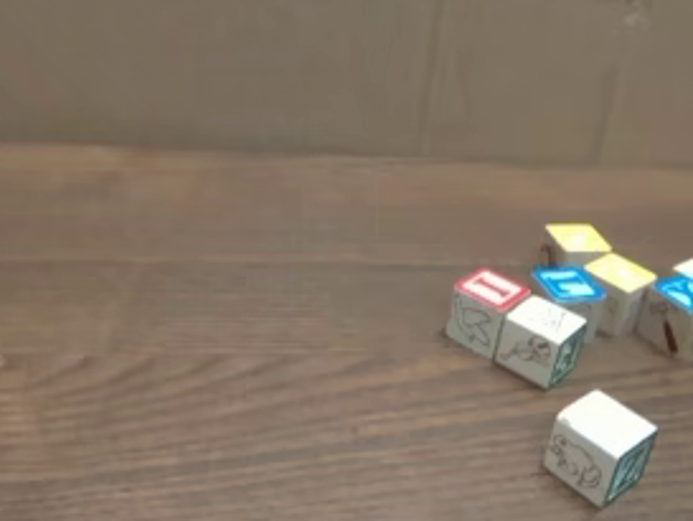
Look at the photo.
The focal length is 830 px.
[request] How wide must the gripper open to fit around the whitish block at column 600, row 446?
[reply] 4.3 cm
